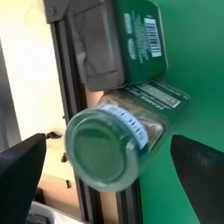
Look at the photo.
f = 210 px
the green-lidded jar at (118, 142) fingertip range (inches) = 0.5
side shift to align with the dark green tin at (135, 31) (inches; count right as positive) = +0.9
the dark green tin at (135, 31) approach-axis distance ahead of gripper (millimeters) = 47
